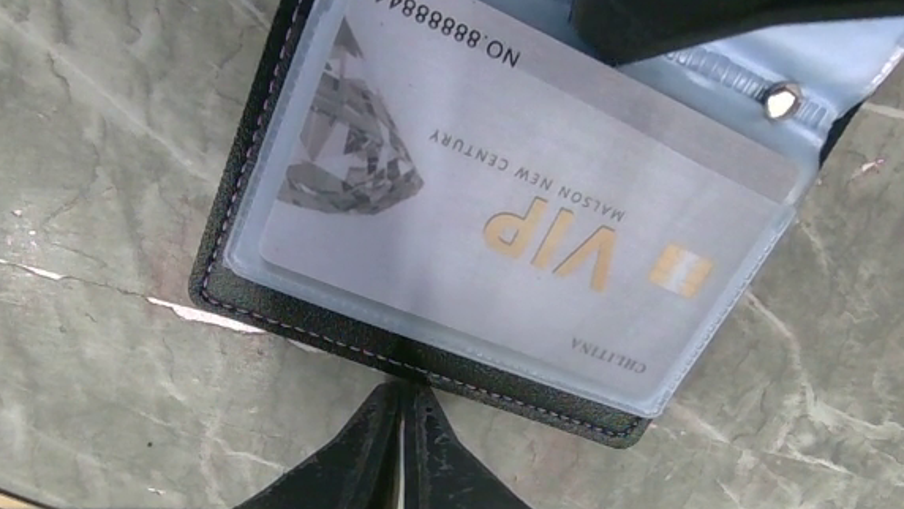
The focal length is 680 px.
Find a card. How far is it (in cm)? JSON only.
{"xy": [523, 212], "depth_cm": 12.1}
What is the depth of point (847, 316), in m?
0.153
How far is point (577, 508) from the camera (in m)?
0.173
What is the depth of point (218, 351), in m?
0.143
